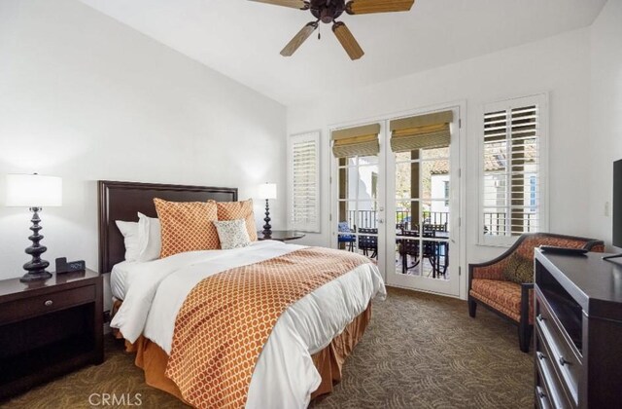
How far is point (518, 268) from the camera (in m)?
2.621
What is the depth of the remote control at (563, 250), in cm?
149.0
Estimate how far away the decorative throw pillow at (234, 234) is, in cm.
268.2
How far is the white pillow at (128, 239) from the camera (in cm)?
248.8
